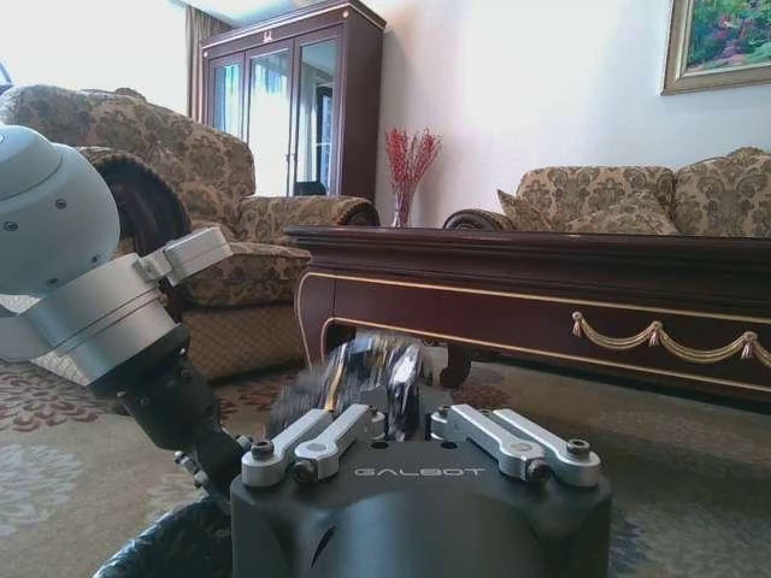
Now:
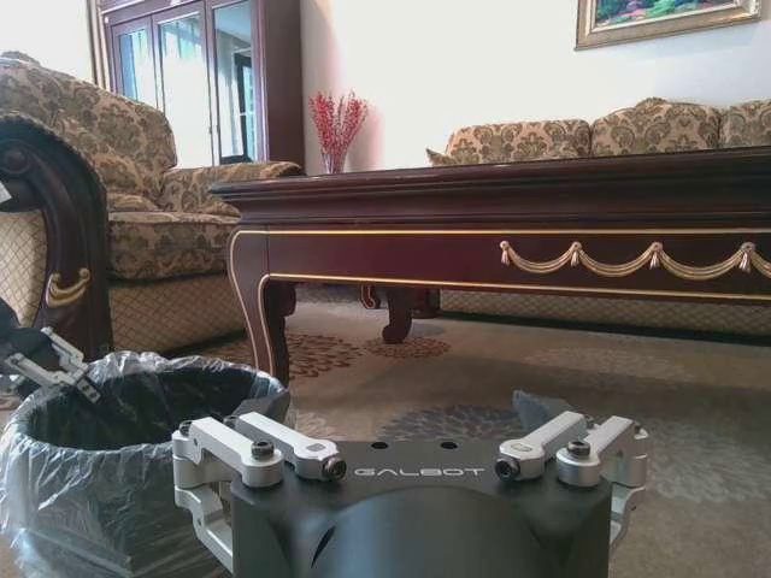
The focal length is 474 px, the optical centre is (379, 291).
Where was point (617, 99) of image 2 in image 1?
[708, 148]
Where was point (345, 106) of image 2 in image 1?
[418, 141]
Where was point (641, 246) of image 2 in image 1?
[732, 333]
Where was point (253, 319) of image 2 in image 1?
[314, 359]
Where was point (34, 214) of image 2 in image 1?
[126, 243]
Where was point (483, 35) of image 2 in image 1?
[564, 77]
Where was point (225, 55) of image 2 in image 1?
[308, 87]
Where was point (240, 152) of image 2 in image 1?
[314, 178]
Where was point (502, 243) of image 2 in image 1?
[575, 314]
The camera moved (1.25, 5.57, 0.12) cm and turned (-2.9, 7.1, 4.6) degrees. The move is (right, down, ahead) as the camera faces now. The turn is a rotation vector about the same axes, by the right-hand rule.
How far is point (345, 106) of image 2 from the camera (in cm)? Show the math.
In image 1: (418, 141)
Lens distortion: small
Corrected for the turn = (418, 141) rotated by (2.9, -7.1, -4.6) degrees = (346, 114)
Disparity in y = 114 - 106 = 8 px, too small to triangulate
Estimated depth ≈ 317.4 cm
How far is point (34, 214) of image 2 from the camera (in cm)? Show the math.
In image 1: (126, 243)
Lens distortion: small
Corrected for the turn = (126, 243) rotated by (2.9, -7.1, -4.6) degrees = (39, 239)
Disparity in y = 239 - 214 = 25 px
Pixels from centre = 239 - 291 = -52 px
Depth = (focal length × move down - pixels from centre × move ahead) / disparity = (474 × 5.57 - (-52) × 0.12) / 25 = (2640.18 - (-6.24)) / 25 = 2646.42 / 25 = 105.9 cm
